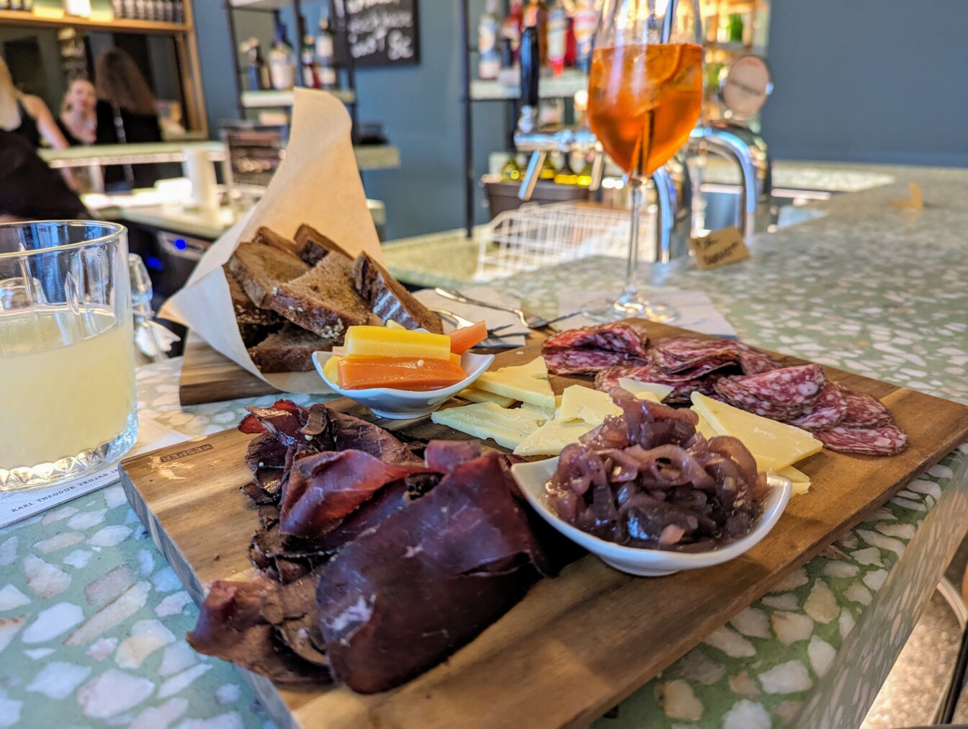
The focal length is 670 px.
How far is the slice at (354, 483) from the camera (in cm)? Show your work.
Edge pixels: (298, 537), (419, 465)
Physical size ≈ 4.7 cm
Apparent size = √((419 − 298)² + (537 − 465)²) = 141 px
Depth = focal length × physical size ÷ apparent size = 670 × 4.7 ÷ 141 = 22.3 cm
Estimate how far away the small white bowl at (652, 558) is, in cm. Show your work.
Edge pixels: (511, 475), (788, 500)
Physical size ≈ 9.2 cm
Apparent size = √((788 − 511)² + (500 − 475)²) = 278 px
Depth = focal length × physical size ÷ apparent size = 670 × 9.2 ÷ 278 = 22.2 cm
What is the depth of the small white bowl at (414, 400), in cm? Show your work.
Edge pixels: (312, 359), (493, 360)
Physical size ≈ 9.2 cm
Apparent size = √((493 − 312)² + (360 − 359)²) = 181 px
Depth = focal length × physical size ÷ apparent size = 670 × 9.2 ÷ 181 = 34.1 cm
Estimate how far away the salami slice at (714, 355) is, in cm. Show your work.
Edge pixels: (647, 356), (779, 362)
Physical size ≈ 7.4 cm
Apparent size = √((779 − 647)² + (362 − 356)²) = 132 px
Depth = focal length × physical size ÷ apparent size = 670 × 7.4 ÷ 132 = 37.6 cm
